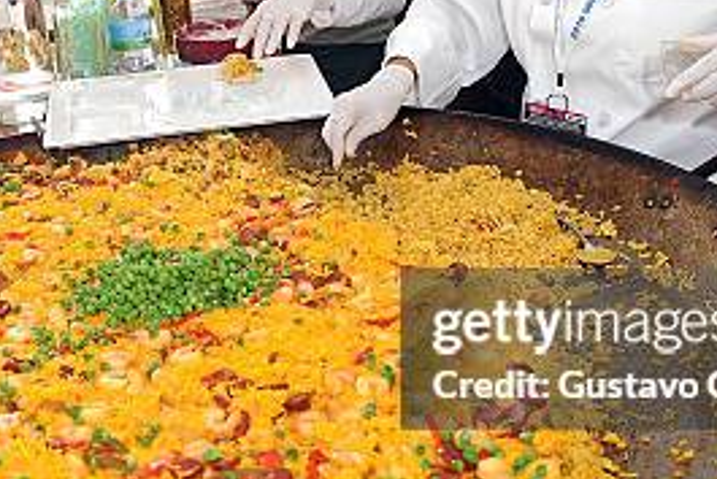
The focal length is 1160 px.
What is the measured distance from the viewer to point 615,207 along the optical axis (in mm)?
1726

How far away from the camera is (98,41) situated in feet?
8.28

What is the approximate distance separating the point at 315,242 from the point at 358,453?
1.78 feet

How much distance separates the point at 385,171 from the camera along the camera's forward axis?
195 centimetres

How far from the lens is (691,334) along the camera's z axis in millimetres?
1492

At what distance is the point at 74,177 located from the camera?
2005mm

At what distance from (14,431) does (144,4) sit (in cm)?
146

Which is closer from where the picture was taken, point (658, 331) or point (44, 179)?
point (658, 331)

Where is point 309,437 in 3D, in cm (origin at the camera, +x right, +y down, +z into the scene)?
(-5, 21, 128)

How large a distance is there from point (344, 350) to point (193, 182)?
620 mm

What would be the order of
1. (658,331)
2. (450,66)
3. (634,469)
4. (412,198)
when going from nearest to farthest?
(634,469), (658,331), (412,198), (450,66)

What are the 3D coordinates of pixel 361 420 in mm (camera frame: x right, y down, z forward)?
(1, 198, 1296)

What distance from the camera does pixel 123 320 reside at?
60.6 inches

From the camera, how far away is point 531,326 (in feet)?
4.98

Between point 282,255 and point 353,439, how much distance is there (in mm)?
492

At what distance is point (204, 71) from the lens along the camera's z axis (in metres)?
2.27

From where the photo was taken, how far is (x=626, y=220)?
1701 millimetres

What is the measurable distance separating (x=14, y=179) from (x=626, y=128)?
42.5 inches

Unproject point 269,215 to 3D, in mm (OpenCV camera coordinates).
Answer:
(-143, -39, 1840)

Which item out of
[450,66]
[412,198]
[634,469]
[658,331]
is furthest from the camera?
[450,66]

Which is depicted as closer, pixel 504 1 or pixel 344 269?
pixel 344 269

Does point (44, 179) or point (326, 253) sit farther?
point (44, 179)

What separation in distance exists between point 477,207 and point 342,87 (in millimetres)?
1380
